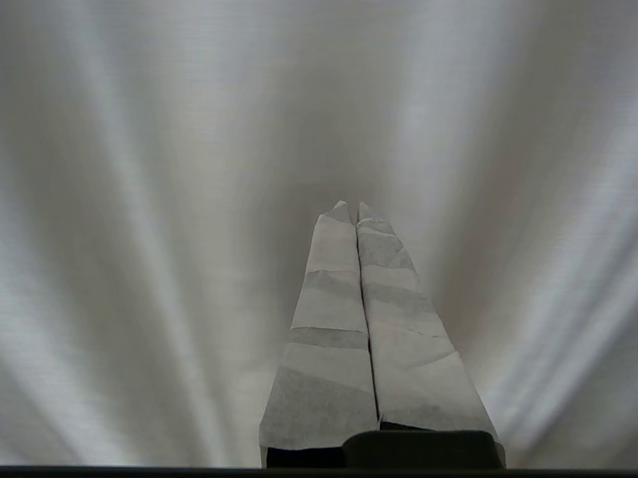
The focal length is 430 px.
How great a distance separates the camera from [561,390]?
1.244ft

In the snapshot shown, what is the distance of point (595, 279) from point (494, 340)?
0.087 meters

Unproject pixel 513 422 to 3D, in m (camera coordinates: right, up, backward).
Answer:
(0.190, -0.180, -0.418)

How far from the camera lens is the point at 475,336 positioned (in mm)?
341

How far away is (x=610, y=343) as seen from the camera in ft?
1.098

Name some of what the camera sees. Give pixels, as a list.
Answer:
- curtains (89, 198)

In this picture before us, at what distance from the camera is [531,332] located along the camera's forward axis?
0.337 m

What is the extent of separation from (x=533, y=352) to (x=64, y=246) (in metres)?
0.359

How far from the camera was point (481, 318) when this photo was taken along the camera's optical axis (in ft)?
1.074

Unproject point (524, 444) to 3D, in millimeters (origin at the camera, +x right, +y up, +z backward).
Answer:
(212, -213, -441)

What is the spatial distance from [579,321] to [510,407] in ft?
0.410

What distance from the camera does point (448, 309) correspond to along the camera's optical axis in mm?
322

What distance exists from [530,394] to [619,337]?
9.6cm

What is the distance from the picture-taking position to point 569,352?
0.347m

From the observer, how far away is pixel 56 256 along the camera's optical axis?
281 mm
